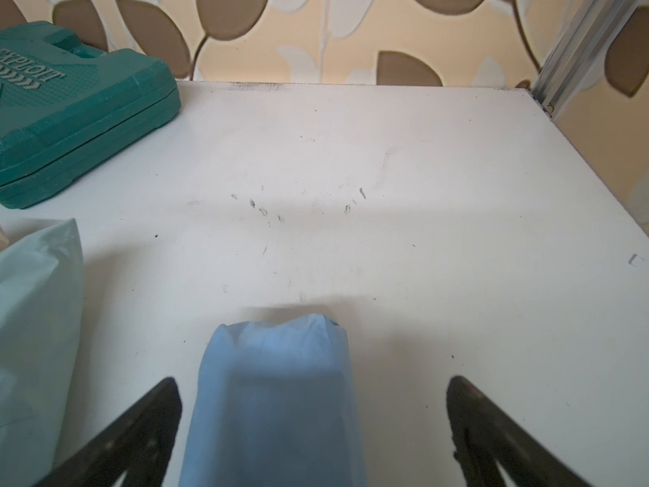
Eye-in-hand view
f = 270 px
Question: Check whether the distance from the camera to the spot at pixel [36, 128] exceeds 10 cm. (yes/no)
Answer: yes

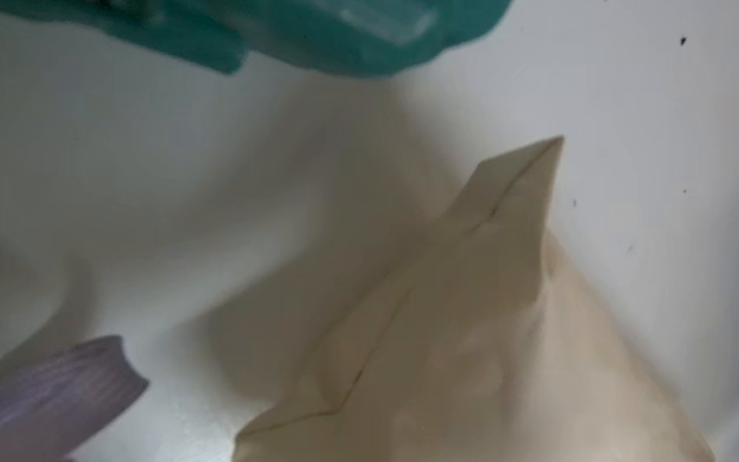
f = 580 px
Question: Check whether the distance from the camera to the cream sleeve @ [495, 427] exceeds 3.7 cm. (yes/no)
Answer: yes

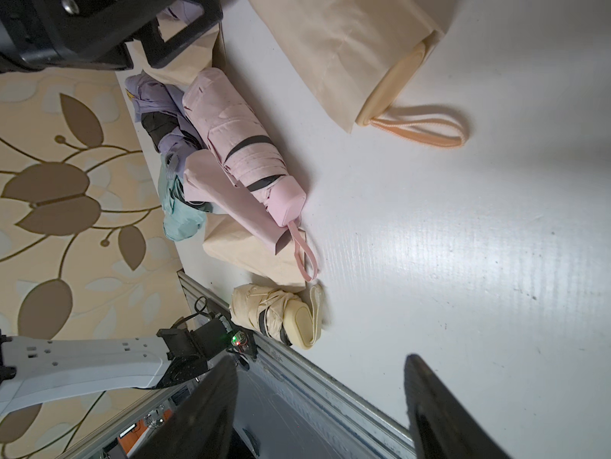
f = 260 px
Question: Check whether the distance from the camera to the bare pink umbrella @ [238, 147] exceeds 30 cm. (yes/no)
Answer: no

